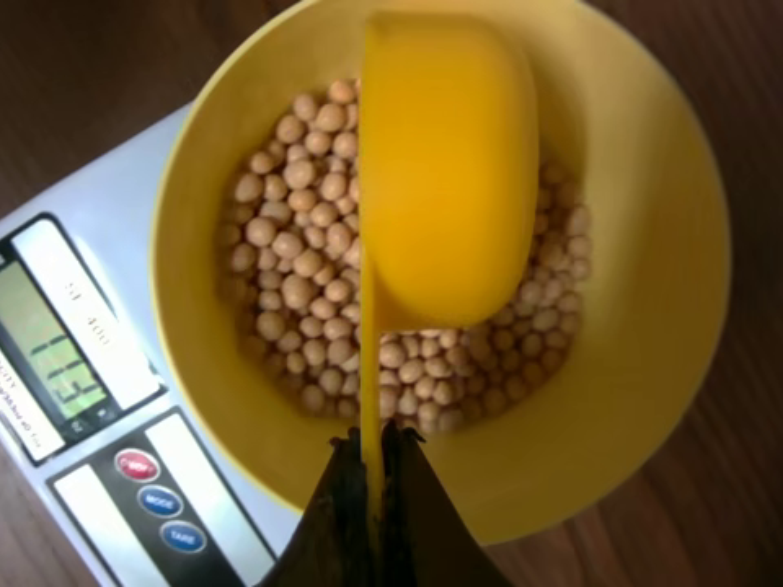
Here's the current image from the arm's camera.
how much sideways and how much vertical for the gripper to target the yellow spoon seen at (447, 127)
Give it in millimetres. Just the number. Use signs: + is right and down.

[16, -58]

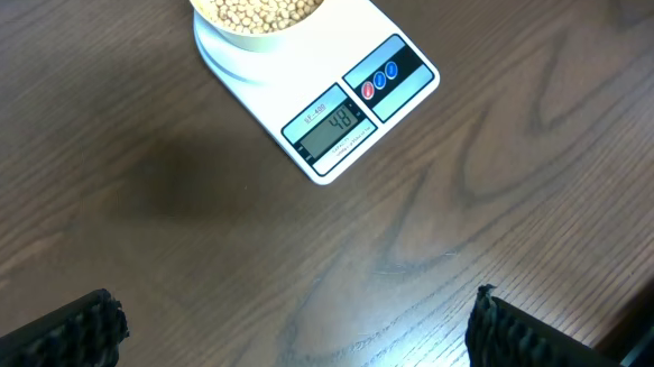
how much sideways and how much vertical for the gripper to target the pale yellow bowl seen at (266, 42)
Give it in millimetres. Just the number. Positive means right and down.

[-24, -50]

